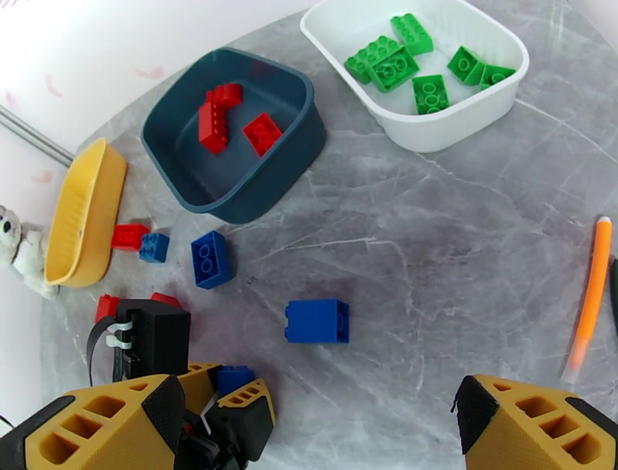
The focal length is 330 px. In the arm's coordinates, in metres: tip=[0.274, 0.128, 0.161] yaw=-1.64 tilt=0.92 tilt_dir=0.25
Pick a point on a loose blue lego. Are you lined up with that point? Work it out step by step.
Loose blue lego: pixel (317, 321)
Spot straight below the gripper: (400, 373)
Offset right in the image ≈ -0.053 m
Offset up in the image ≈ 0.042 m
Image right, in the arm's axes = (cos(yaw), sin(yaw)) = (cos(-1.64), sin(-1.64)) = (-0.069, -0.998)
Image up, in the arm's axes = (-sin(yaw), cos(yaw)) = (0.998, -0.069)
Move = offset right × image right + offset up × image up = -0.053 × (-0.069, -0.998) + 0.042 × (0.998, -0.069) = (0.046, 0.050) m
Target = tip + move = (0.274, 0.128) + (0.046, 0.050) = (0.320, 0.178) m
Distance to move = √(0.046² + 0.050²) = 0.068 m
Lined up (within 0.02 m)? 0.068 ≥ 0.02, so no
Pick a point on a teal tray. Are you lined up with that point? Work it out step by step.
Teal tray: pixel (255, 197)
Spot straight below the gripper: (400, 373)
Offset right in the image ≈ -0.108 m
Offset up in the image ≈ 0.150 m
Image right, in the arm's axes = (cos(yaw), sin(yaw)) = (cos(-1.64), sin(-1.64)) = (-0.069, -0.998)
Image up, in the arm's axes = (-sin(yaw), cos(yaw)) = (0.998, -0.069)
Move = offset right × image right + offset up × image up = -0.108 × (-0.069, -0.998) + 0.150 × (0.998, -0.069) = (0.157, 0.097) m
Target = tip + move = (0.274, 0.128) + (0.157, 0.097) = (0.431, 0.225) m
Distance to move = √(0.157² + 0.097²) = 0.185 m
Lined up (within 0.02 m)? 0.185 ≥ 0.02, so no
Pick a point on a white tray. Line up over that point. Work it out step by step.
White tray: pixel (432, 135)
Spot straight below the gripper: (400, 373)
Offset right in the image ≈ 0.048 m
Offset up in the image ≈ 0.172 m
Image right, in the arm's axes = (cos(yaw), sin(yaw)) = (cos(-1.64), sin(-1.64)) = (-0.069, -0.998)
Image up, in the arm's axes = (-sin(yaw), cos(yaw)) = (0.998, -0.069)
Move = offset right × image right + offset up × image up = 0.048 × (-0.069, -0.998) + 0.172 × (0.998, -0.069) = (0.168, -0.060) m
Target = tip + move = (0.274, 0.128) + (0.168, -0.060) = (0.442, 0.068) m
Distance to move = √(0.168² + (-0.060)²) = 0.178 m
Lined up already (within 0.02 m)? 0.178 ≥ 0.02, so no
